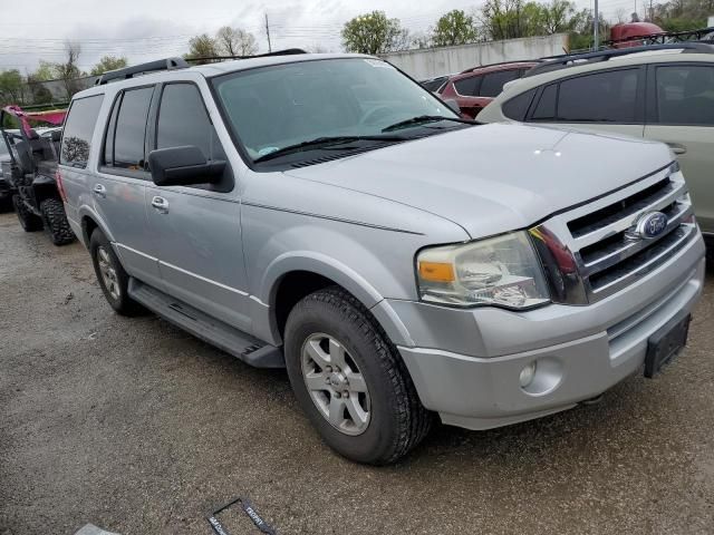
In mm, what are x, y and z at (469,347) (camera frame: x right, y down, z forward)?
(390, 277, 2176)

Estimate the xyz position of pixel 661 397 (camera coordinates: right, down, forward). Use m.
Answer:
(1.50, 0.64, 3.09)

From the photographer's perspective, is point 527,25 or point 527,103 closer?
point 527,103

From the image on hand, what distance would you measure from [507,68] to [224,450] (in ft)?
27.1

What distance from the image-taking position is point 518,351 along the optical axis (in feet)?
7.07

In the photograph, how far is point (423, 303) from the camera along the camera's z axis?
225 cm

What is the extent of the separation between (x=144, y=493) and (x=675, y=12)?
74149mm

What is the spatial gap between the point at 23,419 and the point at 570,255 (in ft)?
10.9

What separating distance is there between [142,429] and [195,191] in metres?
1.34

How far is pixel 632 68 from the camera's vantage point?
473cm

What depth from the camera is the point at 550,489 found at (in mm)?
2559

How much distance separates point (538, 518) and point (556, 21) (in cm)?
8388

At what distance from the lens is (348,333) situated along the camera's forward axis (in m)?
2.55

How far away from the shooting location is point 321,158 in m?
2.99

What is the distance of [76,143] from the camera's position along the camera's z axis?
17.3ft

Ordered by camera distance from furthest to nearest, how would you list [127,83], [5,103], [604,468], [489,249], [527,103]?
[5,103] → [527,103] → [127,83] → [604,468] → [489,249]

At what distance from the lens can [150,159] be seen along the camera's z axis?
2.90 meters

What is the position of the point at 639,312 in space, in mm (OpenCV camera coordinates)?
(1109, 177, 2453)

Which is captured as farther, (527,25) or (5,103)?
(527,25)

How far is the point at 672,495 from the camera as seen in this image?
2434 mm

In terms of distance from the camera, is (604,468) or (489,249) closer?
(489,249)

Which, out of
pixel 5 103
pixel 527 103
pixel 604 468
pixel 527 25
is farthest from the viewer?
pixel 527 25

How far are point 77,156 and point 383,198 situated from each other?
374 cm
